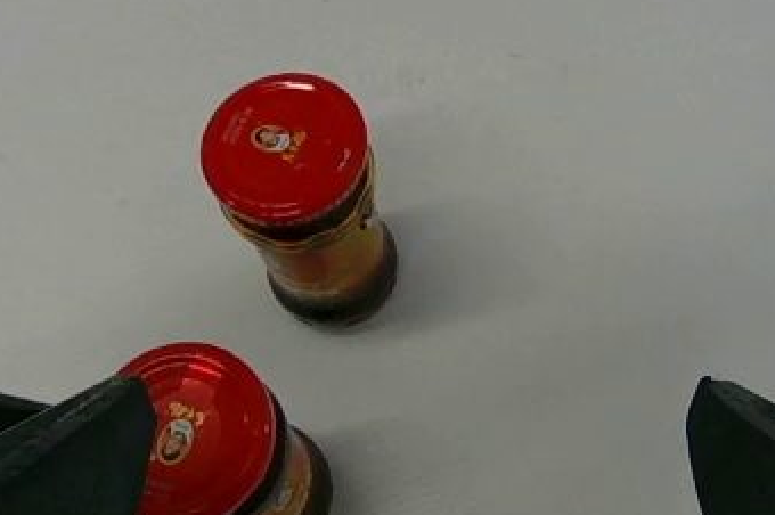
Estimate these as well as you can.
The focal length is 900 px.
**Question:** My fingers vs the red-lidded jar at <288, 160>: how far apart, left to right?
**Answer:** left by 0.049 m

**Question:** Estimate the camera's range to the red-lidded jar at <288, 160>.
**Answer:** approx. 0.341 m

